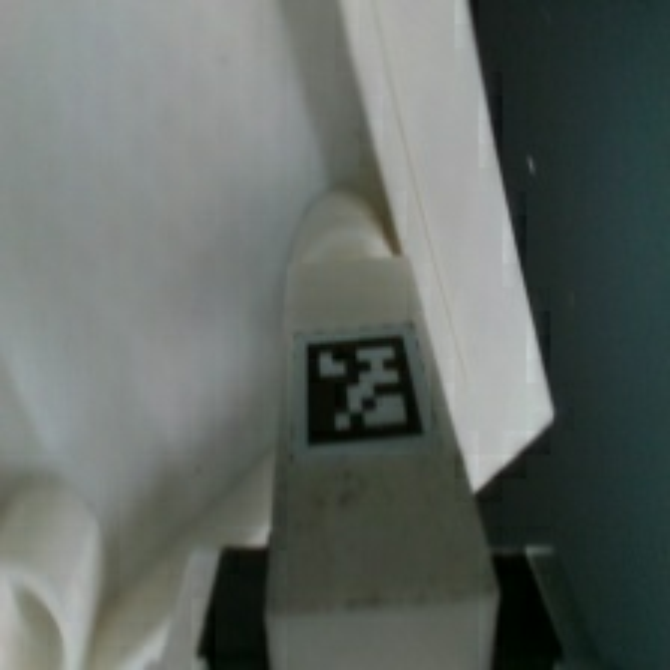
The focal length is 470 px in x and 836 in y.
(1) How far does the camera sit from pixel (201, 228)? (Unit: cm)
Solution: about 14.6 cm
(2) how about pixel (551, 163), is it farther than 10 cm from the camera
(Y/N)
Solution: Y
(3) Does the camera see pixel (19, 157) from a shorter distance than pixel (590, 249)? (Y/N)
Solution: Y
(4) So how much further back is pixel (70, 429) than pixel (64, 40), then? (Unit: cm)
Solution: about 2.4 cm
